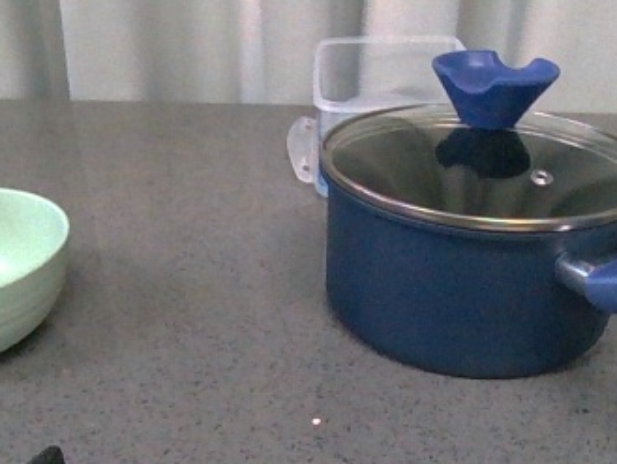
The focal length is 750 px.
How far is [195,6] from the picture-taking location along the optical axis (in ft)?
2.565

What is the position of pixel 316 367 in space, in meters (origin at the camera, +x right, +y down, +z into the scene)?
(0.004, 0.069, 0.379)

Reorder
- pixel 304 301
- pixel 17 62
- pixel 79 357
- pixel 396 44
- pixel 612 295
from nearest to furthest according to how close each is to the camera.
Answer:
pixel 612 295 < pixel 79 357 < pixel 304 301 < pixel 396 44 < pixel 17 62

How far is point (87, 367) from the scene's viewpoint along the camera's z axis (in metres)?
0.376

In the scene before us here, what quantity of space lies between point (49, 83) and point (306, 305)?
1.759 ft

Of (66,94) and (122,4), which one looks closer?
(122,4)

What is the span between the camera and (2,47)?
0.796 meters

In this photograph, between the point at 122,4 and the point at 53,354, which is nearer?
the point at 53,354

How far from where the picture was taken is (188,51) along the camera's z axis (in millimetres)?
805

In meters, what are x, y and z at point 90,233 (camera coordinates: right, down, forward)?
(-0.150, 0.002, 0.516)

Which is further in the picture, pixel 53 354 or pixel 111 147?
pixel 111 147

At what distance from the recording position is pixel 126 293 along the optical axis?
441mm

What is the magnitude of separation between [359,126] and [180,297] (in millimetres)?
143

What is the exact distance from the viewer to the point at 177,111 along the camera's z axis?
0.770m

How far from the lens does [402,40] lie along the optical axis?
73.0 cm

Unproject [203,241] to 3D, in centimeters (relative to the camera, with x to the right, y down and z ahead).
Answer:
(-7.1, 0.7, 50.8)

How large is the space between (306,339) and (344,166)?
0.312ft

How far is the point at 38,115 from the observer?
0.753 m

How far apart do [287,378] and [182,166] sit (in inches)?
12.08

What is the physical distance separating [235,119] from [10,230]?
344mm

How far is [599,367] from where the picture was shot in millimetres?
382

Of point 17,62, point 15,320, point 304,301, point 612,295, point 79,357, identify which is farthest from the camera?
point 17,62

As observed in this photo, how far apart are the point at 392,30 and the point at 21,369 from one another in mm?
503
